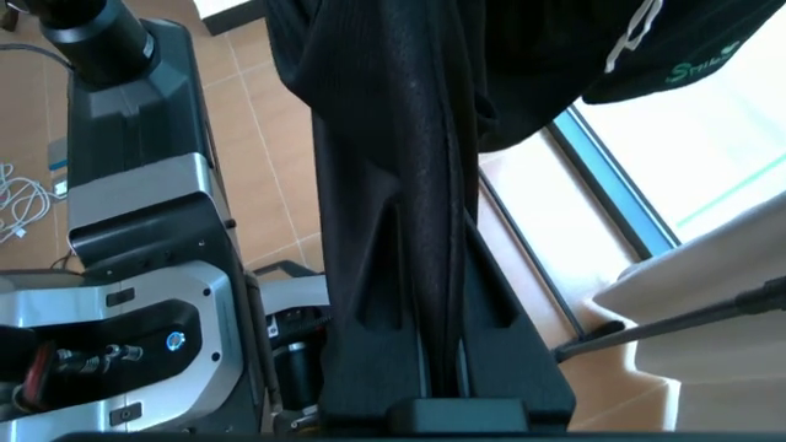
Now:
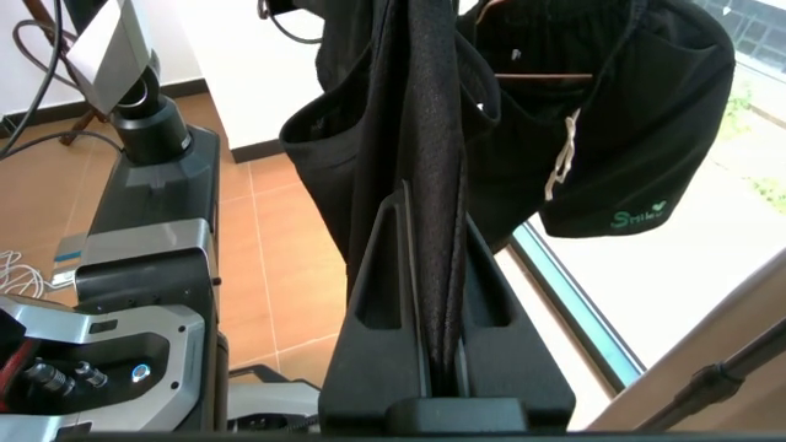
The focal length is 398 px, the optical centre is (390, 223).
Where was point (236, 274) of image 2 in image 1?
[239, 166]
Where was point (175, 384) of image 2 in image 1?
[215, 356]
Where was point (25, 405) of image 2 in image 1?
[64, 398]
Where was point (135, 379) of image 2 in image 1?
[172, 349]
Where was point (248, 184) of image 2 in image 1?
[232, 61]
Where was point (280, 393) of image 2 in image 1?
[310, 285]
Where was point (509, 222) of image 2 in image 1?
[551, 105]
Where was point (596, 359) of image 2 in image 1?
[617, 221]
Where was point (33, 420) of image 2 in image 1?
[77, 409]
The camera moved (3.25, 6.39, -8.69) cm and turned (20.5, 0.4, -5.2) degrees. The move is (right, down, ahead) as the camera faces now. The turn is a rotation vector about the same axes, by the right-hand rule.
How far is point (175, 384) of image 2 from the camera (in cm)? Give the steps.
Match in image 1: (215, 356)
Lens distortion: small
Corrected for the turn = (215, 356) rotated by (-20.5, -0.4, 5.2) degrees = (153, 523)
Parallax in y = 523 - 384 = 139 px
Pixels from centre = 523 - 223 = 300 px
Depth = (focal length × move down - pixels from centre × move ahead) / parallax = (398 × 6.39 - 300 × (-8.69)) / 139 = (2543.22 - (-2607)) / 139 = 5150.22 / 139 = 37.1 cm
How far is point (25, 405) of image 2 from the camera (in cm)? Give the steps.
Match in image 1: (64, 398)
Lens distortion: small
Corrected for the turn = (64, 398) rotated by (-20.5, -0.4, 5.2) degrees = (-52, 568)
Parallax in y = 568 - 405 = 163 px
Pixels from centre = 568 - 223 = 345 px
Depth = (focal length × move down - pixels from centre × move ahead) / parallax = (398 × 6.39 - 345 × (-8.69)) / 163 = (2543.22 - (-2998.05)) / 163 = 5541.27 / 163 = 34.0 cm
